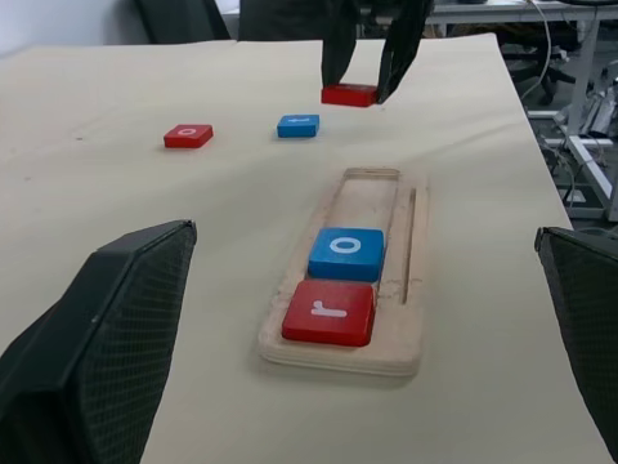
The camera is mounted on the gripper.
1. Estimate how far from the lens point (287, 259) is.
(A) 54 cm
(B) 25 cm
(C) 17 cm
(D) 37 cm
B
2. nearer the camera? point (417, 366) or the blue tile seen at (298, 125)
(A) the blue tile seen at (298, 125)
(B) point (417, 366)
B
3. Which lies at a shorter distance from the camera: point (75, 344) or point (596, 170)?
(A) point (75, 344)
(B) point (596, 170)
A
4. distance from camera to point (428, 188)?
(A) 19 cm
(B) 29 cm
B
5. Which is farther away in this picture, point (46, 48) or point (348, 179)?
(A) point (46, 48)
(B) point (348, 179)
A
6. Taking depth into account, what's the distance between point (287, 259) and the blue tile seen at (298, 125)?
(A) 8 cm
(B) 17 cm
B
